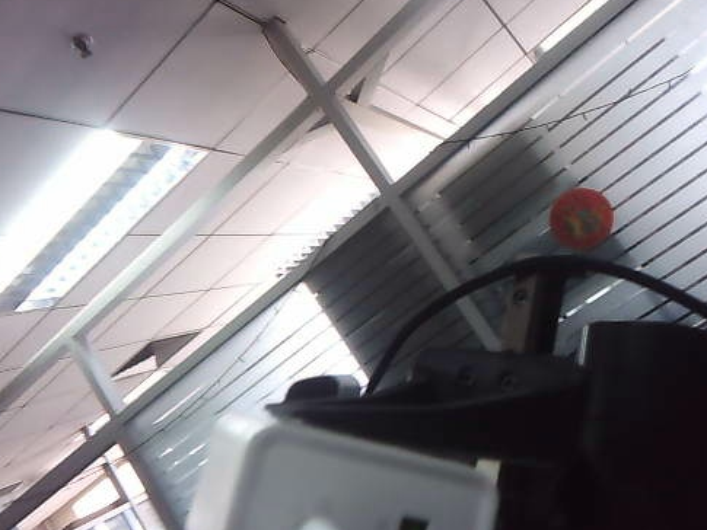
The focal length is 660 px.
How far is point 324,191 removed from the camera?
3.32m

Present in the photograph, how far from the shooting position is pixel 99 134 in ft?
6.90

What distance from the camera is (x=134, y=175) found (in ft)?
7.89

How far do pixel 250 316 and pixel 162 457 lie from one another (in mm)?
644

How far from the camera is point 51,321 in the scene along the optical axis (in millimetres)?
3015

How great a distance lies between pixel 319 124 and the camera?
2176 millimetres

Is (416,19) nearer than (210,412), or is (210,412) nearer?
(416,19)

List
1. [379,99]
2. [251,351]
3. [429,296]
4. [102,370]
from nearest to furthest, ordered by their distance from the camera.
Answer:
[429,296] < [251,351] < [102,370] < [379,99]

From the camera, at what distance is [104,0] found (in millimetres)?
1687

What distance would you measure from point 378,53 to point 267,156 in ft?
1.58

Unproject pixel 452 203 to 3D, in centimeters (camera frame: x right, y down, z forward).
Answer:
(29.3, -18.3, 194.8)

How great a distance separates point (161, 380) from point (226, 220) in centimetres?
86.6

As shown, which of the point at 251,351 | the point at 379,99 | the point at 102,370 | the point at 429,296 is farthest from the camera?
the point at 379,99

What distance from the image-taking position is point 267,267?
3.73 metres

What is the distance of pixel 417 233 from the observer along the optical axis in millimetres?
1953

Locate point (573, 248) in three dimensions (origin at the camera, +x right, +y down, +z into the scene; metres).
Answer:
(0.600, -0.046, 1.781)

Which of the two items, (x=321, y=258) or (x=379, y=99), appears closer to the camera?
(x=321, y=258)

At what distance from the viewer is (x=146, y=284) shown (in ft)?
10.08

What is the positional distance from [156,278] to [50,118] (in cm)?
124.0

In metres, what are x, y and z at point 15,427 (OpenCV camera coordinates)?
(-1.745, 0.843, 3.497)

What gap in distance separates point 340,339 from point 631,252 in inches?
35.64

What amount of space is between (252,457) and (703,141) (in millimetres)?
1829
